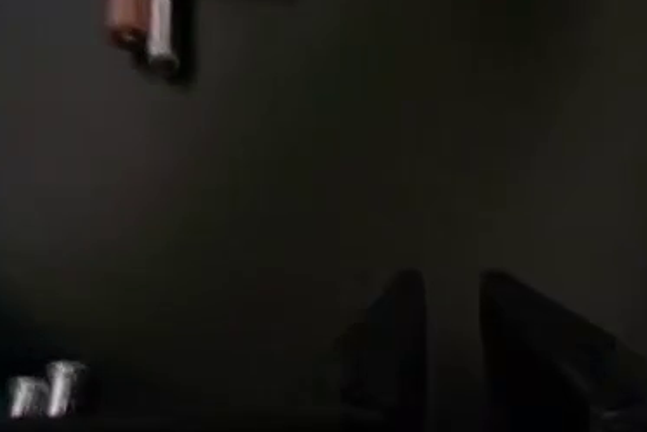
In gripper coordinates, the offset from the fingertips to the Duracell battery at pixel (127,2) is 10.3 cm left, 5.2 cm up and 10.4 cm forward.
